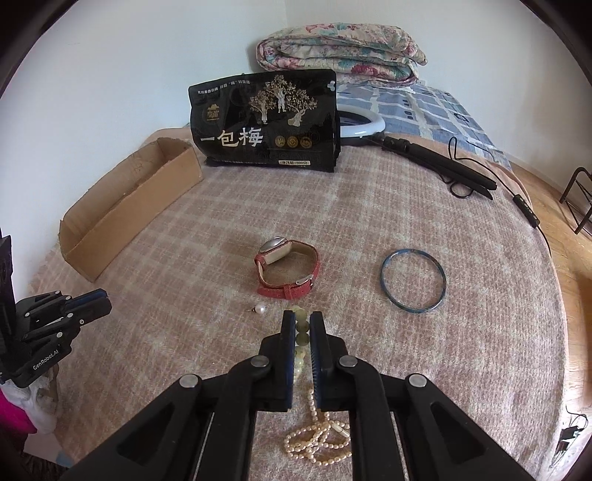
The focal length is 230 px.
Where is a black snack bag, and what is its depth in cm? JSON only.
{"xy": [270, 119], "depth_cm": 28.0}
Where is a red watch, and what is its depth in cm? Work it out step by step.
Location: (276, 248)
Edges: (254, 261), (316, 277)
Size in the image = sqrt((316 - 254)**2 + (277 - 261)**2) = 64 px
Physical size ~ 5.9 cm
Depth = focal length * physical size / size in the image = 230 * 5.9 / 64 = 21.2 cm
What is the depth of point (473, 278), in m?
0.19
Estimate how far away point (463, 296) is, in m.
0.18
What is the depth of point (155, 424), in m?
0.04
